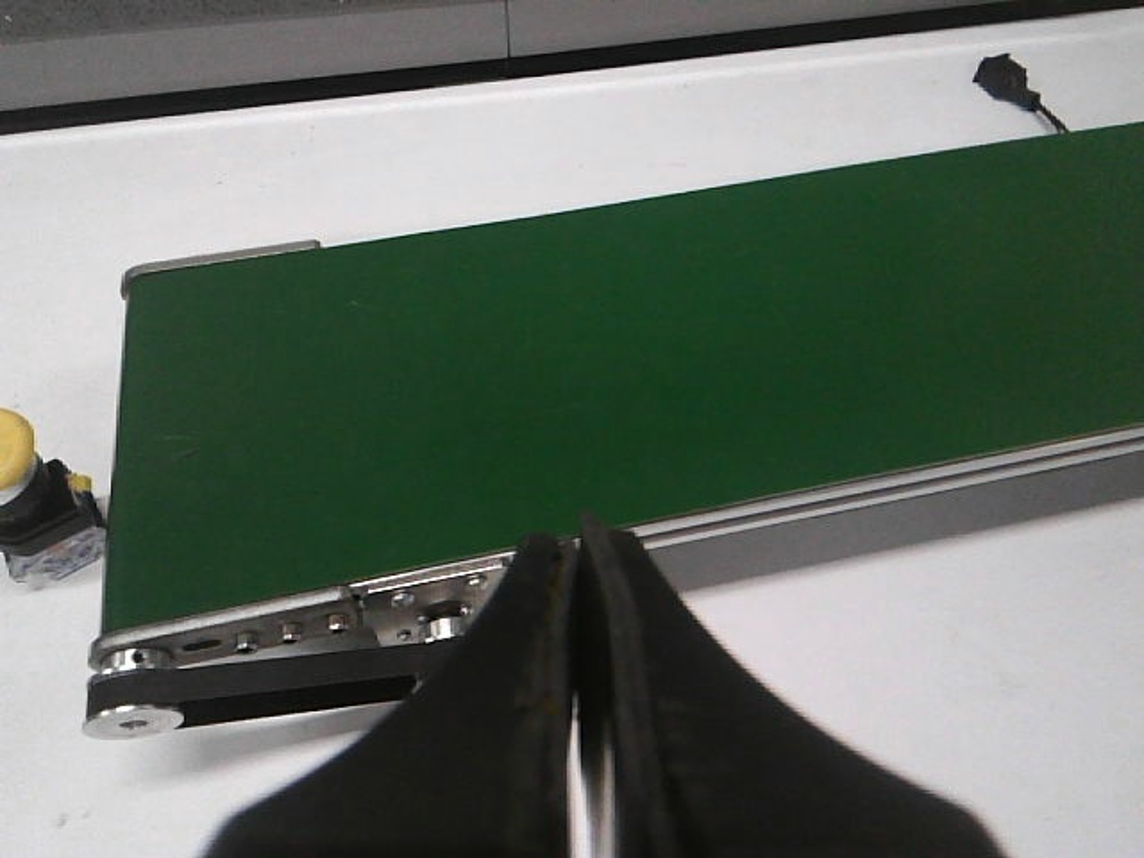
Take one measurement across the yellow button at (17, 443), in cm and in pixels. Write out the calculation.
Physical size ≈ 2.5 cm
Endpoints: (17, 415), (17, 483)
Size in the image = 483 - 415 = 68 px
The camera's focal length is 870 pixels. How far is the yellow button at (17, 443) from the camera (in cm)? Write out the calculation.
Distance = focal length × physical size / size in the image = 870 × 2.5 / 68 = 32.0 cm
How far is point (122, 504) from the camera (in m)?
0.302
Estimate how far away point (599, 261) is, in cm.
36.3
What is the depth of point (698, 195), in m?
0.383
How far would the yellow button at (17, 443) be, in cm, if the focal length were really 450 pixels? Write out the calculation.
Distance = focal length × physical size / size in the image = 450 × 2.5 / 68 = 16.5 cm
